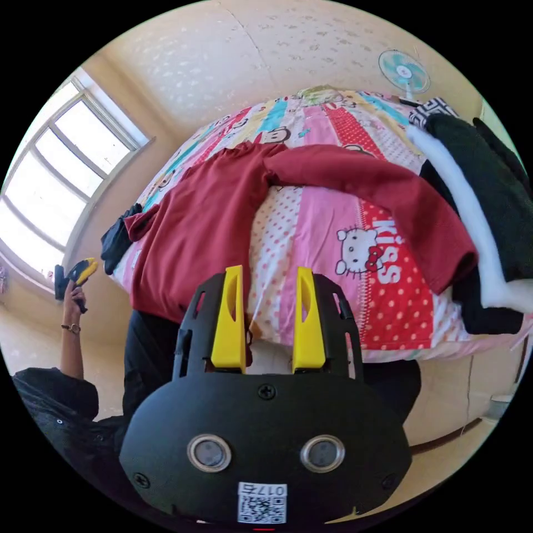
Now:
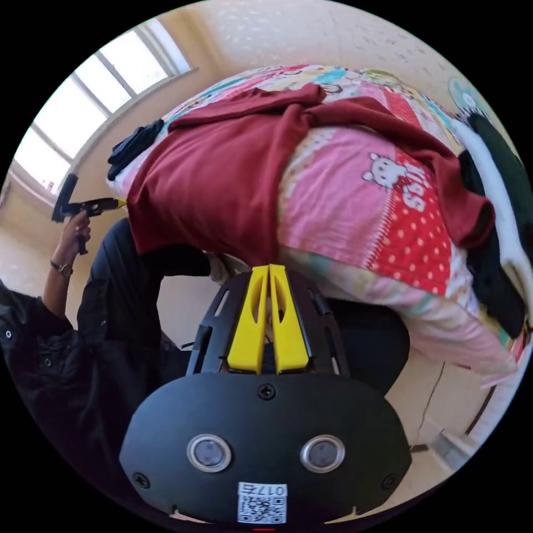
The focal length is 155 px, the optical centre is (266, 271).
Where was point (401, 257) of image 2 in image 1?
[384, 333]
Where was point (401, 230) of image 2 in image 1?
[380, 312]
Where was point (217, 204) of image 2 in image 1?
hidden
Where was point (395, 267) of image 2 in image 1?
[380, 342]
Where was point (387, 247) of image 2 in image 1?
[370, 331]
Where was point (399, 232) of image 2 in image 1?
[378, 315]
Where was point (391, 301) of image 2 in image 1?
[386, 360]
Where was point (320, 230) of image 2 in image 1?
hidden
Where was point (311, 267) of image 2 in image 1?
hidden
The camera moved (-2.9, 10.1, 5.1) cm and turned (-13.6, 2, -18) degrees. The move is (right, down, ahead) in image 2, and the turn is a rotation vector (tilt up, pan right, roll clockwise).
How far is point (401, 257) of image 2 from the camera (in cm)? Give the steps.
In image 1: (384, 333)
Lens distortion: too large to triangulate
Depth ≈ 13.6 cm
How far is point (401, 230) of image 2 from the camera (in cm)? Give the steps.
In image 1: (380, 312)
Lens distortion: too large to triangulate
Depth ≈ 13.4 cm
